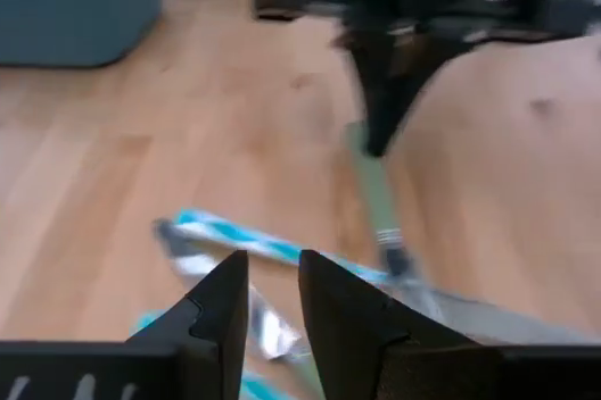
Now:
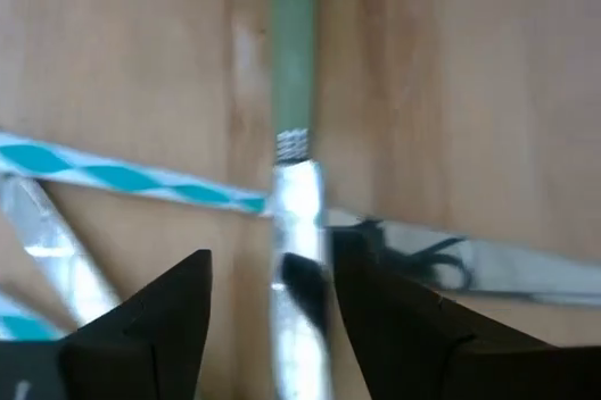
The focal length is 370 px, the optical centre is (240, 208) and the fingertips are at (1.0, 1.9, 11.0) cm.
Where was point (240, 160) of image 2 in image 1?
[347, 260]
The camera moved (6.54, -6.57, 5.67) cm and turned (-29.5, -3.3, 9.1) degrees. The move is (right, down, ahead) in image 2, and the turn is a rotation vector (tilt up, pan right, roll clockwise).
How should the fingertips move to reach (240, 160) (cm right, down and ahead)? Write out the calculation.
Match in image 1: (347, 260)
Lens distortion: small
With the camera's turn undone = (347, 260) rotated by (29.5, 3.3, -9.1) degrees = (371, 40)
Shift in x = 371 - 240 = 131 px
Pixels from centre = 371 - 240 = 131 px
Depth = (focal length * move right - pixels from centre * move ahead) / shift = (370 * 6.54 - 131 * 5.67) / 131 = (2419.8 - 742.77) / 131 = 1677.03 / 131 = 12.8 cm
Right of the camera = (x - centre x) * depth / focal length = (240 - 240) * 12.8 / 370 = 0.0 cm
Down from the camera = (y - centre y) * depth / focal length = (160 - 208) * 12.8 / 370 = -1.7 cm
From the fingertips = (right, down, depth) - fingertips = (0.0, -1.7, 12.8) - (1.0, 1.9, 11.0) = (-1.0, -3.6, 1.8) cm
Between the fingers? no
